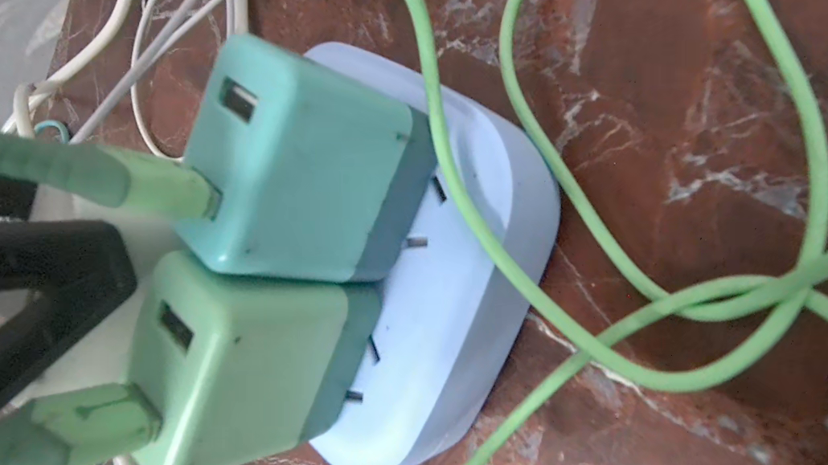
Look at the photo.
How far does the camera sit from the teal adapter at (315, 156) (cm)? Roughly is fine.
11 cm.
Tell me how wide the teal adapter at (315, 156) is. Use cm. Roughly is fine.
5 cm.
